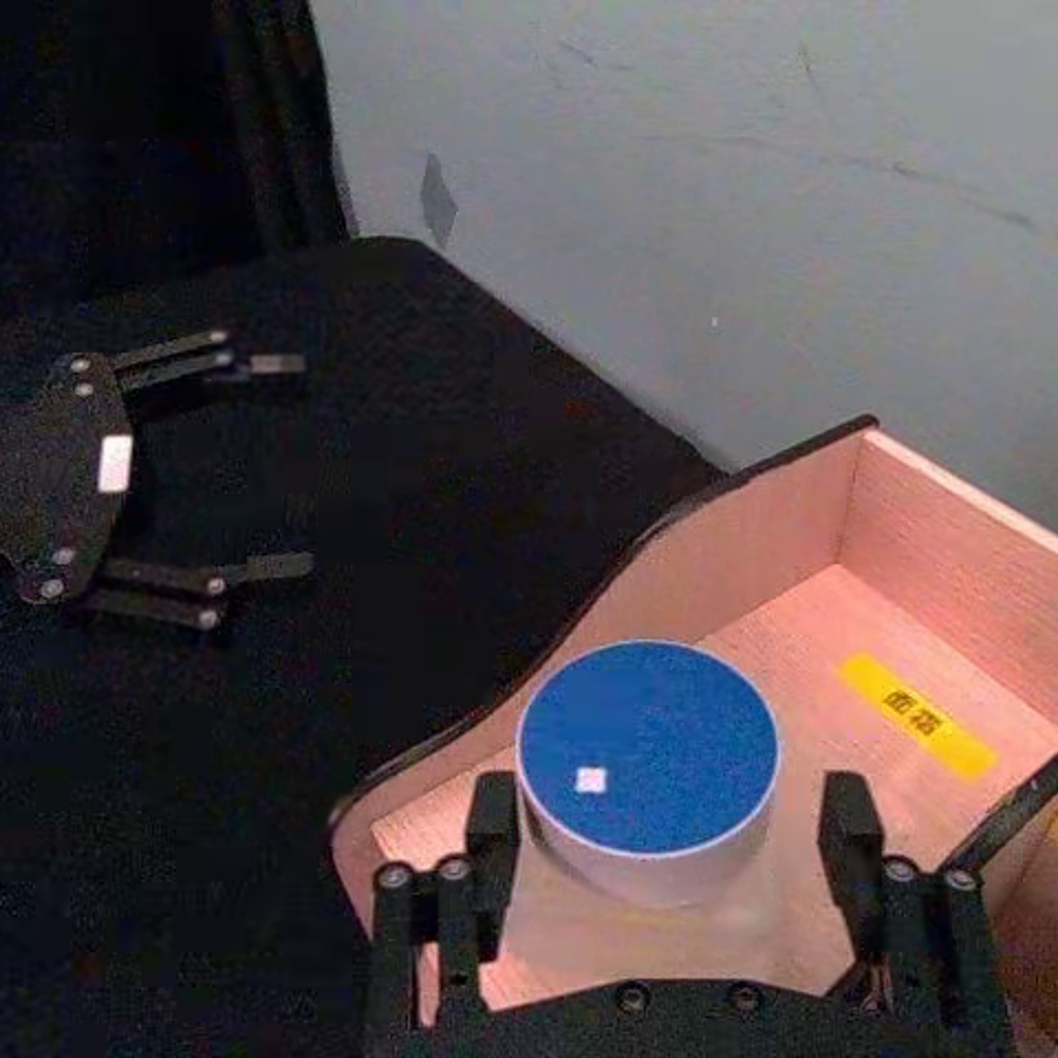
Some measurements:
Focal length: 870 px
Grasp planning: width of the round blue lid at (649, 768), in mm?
My estimate is 46 millimeters.
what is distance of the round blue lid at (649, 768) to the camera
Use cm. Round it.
Close to 15 centimeters.
